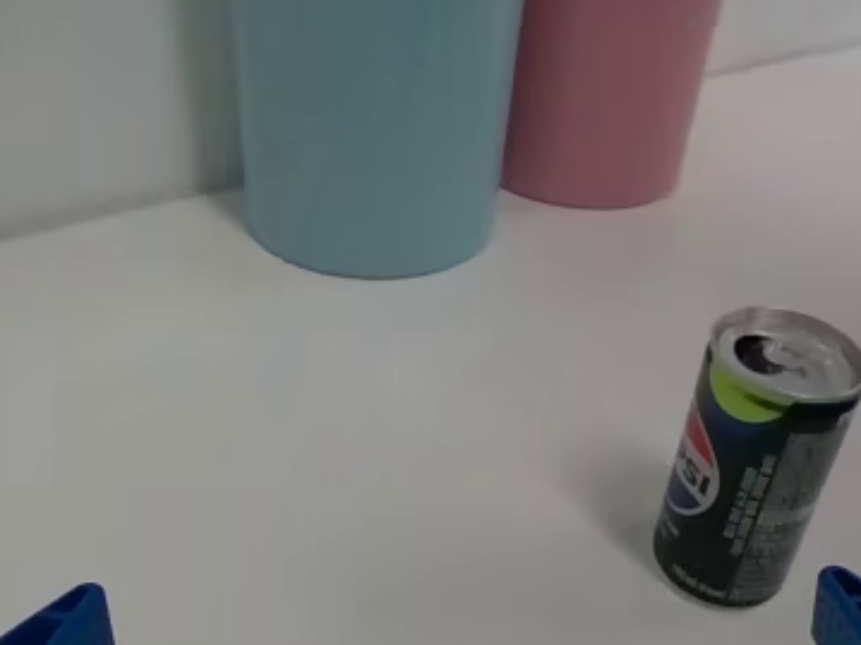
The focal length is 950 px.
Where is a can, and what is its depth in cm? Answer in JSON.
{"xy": [768, 411], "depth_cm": 30.0}
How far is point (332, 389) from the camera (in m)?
0.447
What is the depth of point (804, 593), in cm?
36.0
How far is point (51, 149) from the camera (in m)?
0.528
